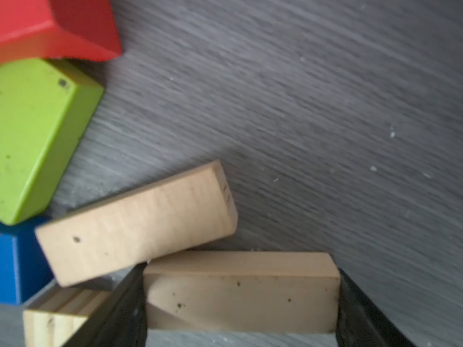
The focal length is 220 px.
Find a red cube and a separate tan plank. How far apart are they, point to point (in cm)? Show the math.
Red cube: at (30, 7), depth ≈ 5.6 cm
Separate tan plank: at (209, 291), depth ≈ 8.2 cm
Offset across the image ≈ 9.3 cm
Depth offset = 8.2 - 5.6 = 2.6 cm
Total distance = √(offset across the image² + depth offset²) = √(9.3² + 2.6²) = 9.7 cm
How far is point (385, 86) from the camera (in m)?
0.080
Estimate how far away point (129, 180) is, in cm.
9.2
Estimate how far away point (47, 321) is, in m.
0.090
